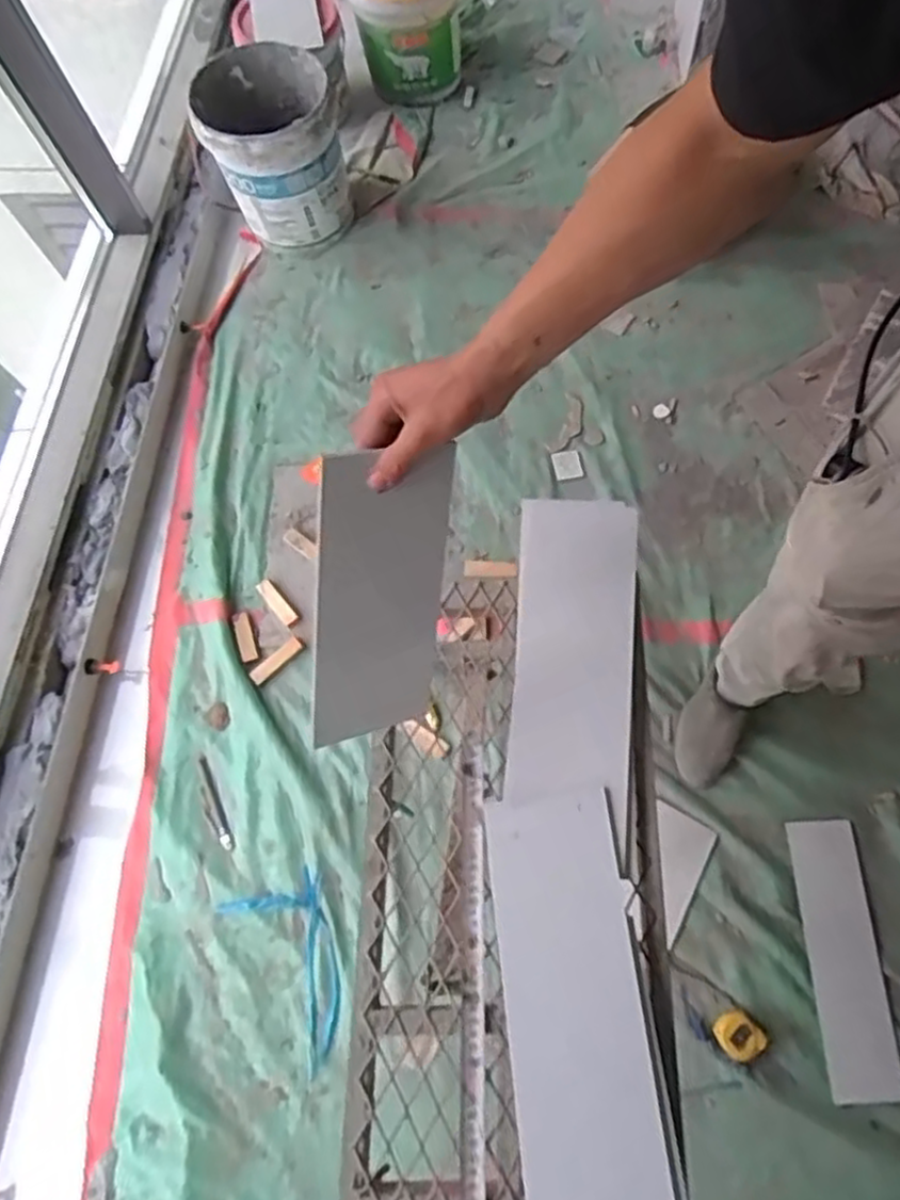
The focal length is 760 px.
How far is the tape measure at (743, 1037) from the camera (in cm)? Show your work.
Edges: (718, 1015), (759, 1058)
Real size ≈ 9.4 cm
Apparent size = √((759 − 718)² + (1058 − 1015)²) = 59 px
Distance from the camera = focal length × real size / apparent size = 760 × 9.4 / 59 = 121.1 cm
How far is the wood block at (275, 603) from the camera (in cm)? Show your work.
Edges: (259, 582), (296, 626)
Real size ≈ 11.4 cm
Apparent size = √((296 − 259)² + (626 − 582)²) = 57 px
Distance from the camera = focal length × real size / apparent size = 760 × 11.4 / 57 = 152.0 cm
